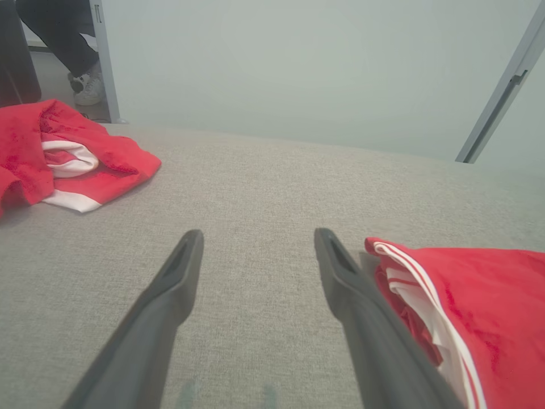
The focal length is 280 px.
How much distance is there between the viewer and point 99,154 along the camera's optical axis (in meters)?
0.29

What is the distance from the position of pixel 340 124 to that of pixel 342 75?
0.13m

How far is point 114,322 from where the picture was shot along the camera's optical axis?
0.587 feet

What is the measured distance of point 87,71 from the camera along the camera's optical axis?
1564 millimetres

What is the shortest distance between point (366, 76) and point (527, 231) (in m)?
0.52

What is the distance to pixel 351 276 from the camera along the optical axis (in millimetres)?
81

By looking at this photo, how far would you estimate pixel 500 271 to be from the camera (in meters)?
0.22

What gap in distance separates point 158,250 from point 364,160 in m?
0.33

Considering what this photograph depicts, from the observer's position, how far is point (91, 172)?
0.29 metres

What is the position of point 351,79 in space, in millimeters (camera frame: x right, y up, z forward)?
(197, 308, 708)

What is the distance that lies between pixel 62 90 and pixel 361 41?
1.91 metres

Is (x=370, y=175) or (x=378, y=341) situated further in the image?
(x=370, y=175)

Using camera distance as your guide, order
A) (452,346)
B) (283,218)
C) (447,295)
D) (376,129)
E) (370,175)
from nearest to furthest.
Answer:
(452,346) → (447,295) → (283,218) → (370,175) → (376,129)

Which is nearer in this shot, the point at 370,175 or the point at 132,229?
the point at 132,229

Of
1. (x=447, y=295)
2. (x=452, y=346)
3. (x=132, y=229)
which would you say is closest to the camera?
(x=452, y=346)

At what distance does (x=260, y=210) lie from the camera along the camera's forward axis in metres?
0.28

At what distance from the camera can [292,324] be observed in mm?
194

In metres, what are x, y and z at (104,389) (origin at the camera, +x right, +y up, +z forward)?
(-0.032, -0.035, 0.049)

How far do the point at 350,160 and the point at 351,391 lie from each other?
323 mm

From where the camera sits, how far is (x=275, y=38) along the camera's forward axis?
656mm

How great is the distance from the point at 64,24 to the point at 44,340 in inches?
69.52

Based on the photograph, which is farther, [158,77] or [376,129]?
[376,129]

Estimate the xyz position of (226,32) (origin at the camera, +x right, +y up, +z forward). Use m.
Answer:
(-0.106, 0.396, 0.649)
